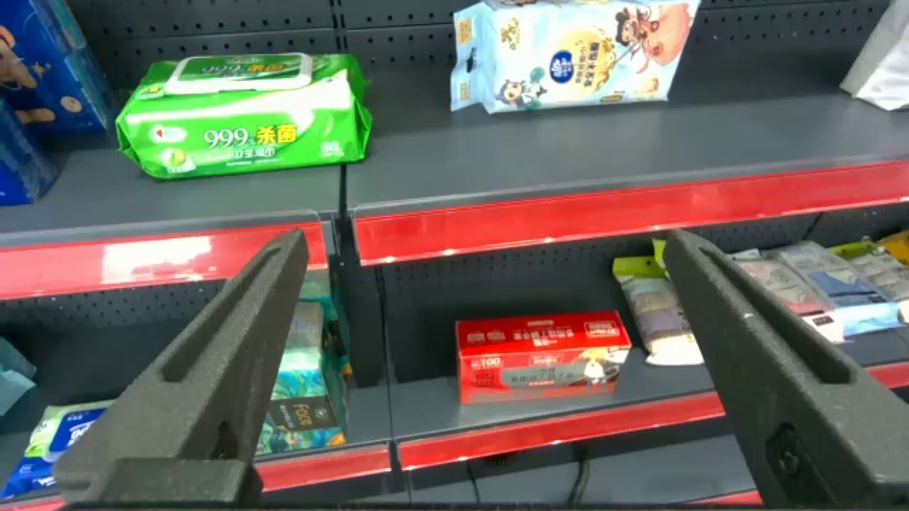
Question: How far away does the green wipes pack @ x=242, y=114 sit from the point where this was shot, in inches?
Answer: 15.2 inches.

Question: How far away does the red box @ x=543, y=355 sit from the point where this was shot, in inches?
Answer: 25.0 inches.

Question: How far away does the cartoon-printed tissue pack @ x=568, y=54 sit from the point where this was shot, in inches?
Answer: 18.2 inches.

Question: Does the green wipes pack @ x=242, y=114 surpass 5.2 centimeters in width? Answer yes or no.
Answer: Yes.

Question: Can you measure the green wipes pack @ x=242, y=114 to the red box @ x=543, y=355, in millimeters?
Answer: 462 millimeters.

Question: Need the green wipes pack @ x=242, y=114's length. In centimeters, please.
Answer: 19.4 centimeters.

